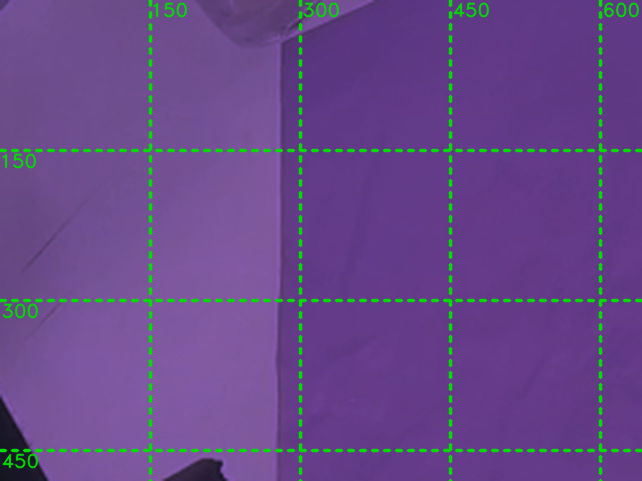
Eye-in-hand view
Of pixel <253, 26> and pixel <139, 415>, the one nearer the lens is pixel <139, 415>.
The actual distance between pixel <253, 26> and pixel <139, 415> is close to 8.1 in.
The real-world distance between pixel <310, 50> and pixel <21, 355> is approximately 8.3 in.
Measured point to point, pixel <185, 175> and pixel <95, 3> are 7.1 in apart.
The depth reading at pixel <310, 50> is 19.9 in.
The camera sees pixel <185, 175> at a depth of 20.2 in.
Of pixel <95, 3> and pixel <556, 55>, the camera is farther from pixel <95, 3>.
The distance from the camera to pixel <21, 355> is 20.4 in.
